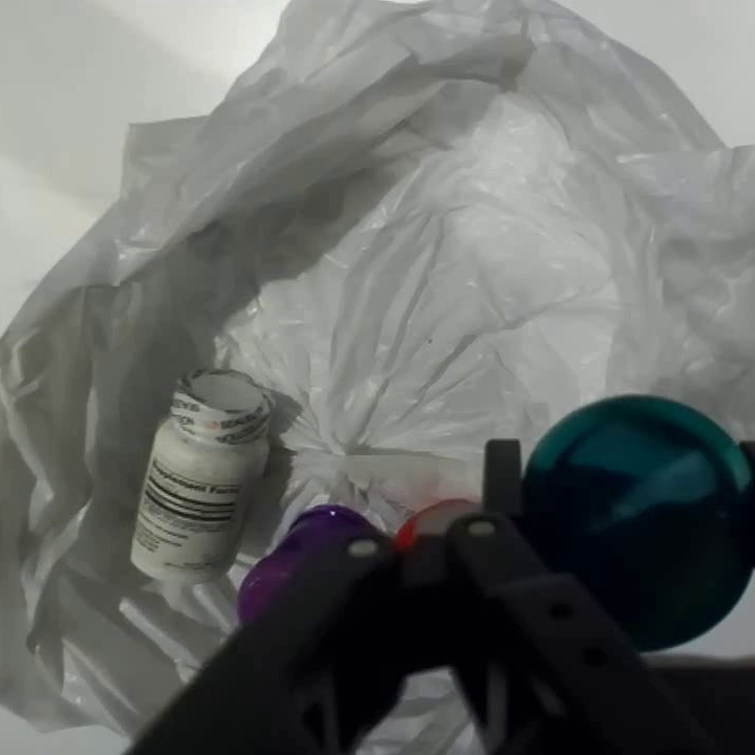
When the white bottle at pixel 194,493 is dragged toward the photo's centre, which side of it trails, left or right?
=> left
If this photo were rotated a quarter turn clockwise, which part would the white bottle at pixel 194,493 end up in, top or bottom?
=> top
Using a depth slice that isolates whichever of the white bottle at pixel 194,493 and the teal-lidded cup at pixel 642,502 is nearer, would the slice contain the teal-lidded cup at pixel 642,502?
=> yes
Suppose the teal-lidded cup at pixel 642,502 and a cup placed at the exact middle of the image trade positions. Which way does the cup travel, left or right?
=> right
